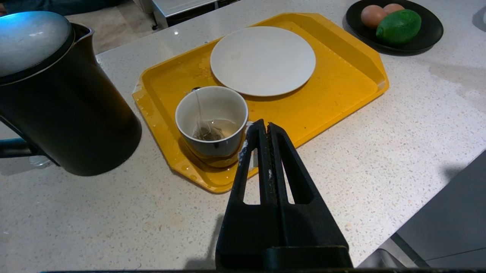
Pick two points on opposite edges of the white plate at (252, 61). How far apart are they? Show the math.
True size ≈ 20.2 cm
Edge pixels: (210, 61), (315, 61)
Size in the image = 315 - 210 = 105 px
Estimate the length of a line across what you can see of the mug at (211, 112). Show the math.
True size ≈ 10.0 cm
Edge pixels: (200, 159), (218, 86)
Size in the image = √((218 - 200)² + (159 - 86)²) = 75 px
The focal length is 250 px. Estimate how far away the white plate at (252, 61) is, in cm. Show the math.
Distance from the camera = focal length · true size / size in the image = 250 · 20.2 / 105 = 48.1 cm
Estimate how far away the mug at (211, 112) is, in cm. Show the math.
Distance from the camera = focal length · true size / size in the image = 250 · 10.0 / 75 = 33.3 cm
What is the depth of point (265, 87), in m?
0.445
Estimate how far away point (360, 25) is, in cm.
54.1
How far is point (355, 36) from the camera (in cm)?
53.5
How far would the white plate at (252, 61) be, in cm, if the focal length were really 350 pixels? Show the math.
Distance from the camera = focal length · true size / size in the image = 350 · 20.2 / 105 = 67.3 cm
